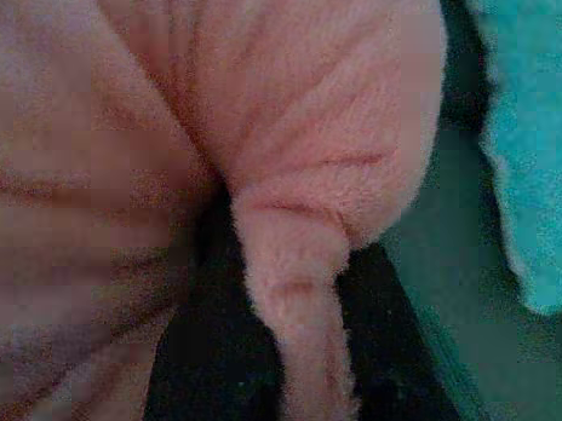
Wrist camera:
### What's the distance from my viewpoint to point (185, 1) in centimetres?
7.3cm

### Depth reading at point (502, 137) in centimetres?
33.4cm

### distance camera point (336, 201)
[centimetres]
6.3cm

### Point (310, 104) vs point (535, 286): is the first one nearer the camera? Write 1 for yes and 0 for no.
1

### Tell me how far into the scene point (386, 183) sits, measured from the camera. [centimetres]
6.2cm

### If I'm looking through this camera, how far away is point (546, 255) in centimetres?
31.2cm

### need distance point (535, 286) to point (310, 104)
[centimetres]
29.7cm

